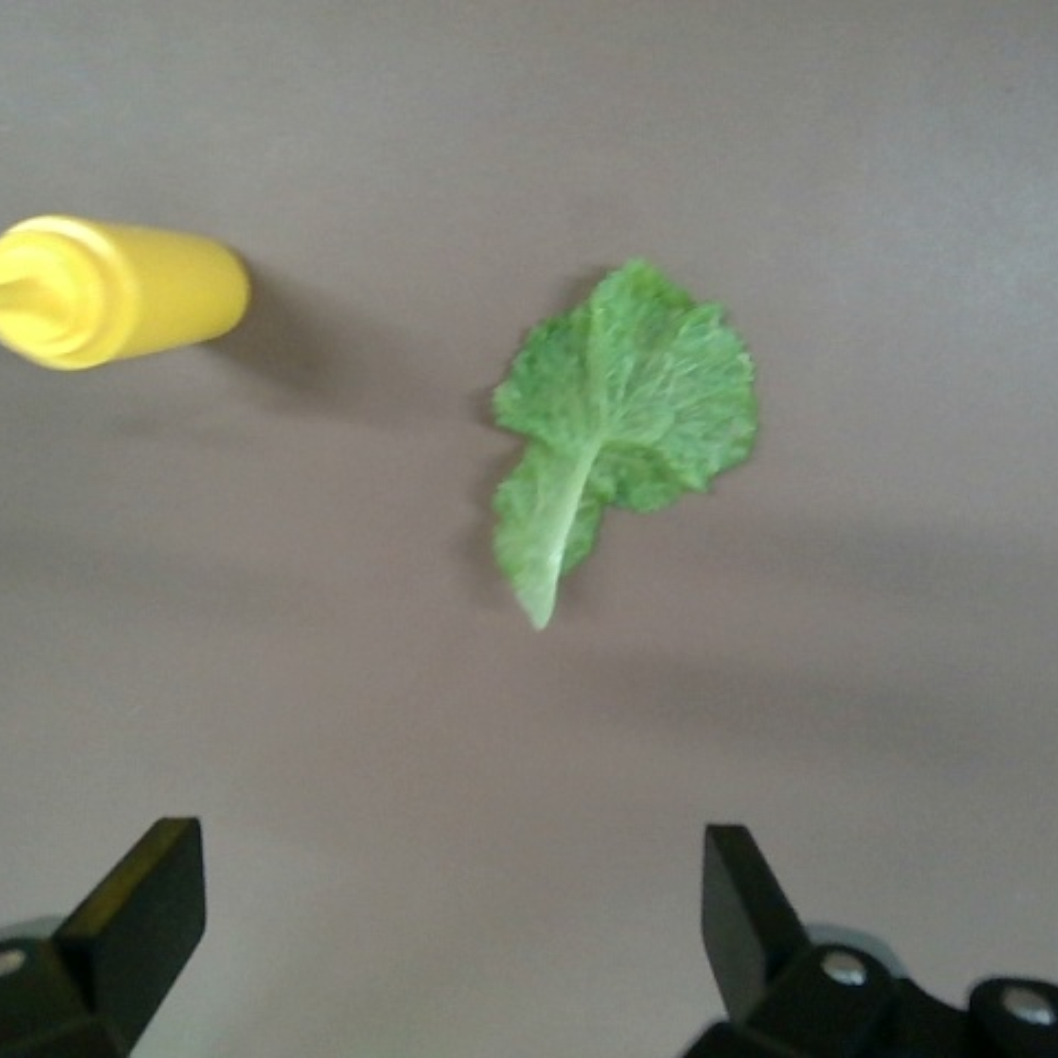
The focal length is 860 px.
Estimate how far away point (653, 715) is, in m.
0.472
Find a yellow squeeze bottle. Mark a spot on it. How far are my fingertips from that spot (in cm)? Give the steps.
Where the fingertips would meet: pixel (461, 843), depth ~ 16.4 cm
Yellow squeeze bottle: pixel (73, 292), depth ~ 26.0 cm
Forward = object depth - fingertip depth = 26.0 - 16.4 = 9.6 cm
Right of the fingertips ~ -12.5 cm
Down from the fingertips ~ -13.4 cm
Distance = sqrt(forward**2 + right**2 + down**2) = sqrt(9.6**2 + (-12.5)**2 + (-13.4)**2) = 20.7 cm
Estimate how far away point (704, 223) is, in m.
0.398
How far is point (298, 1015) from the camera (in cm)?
53.1
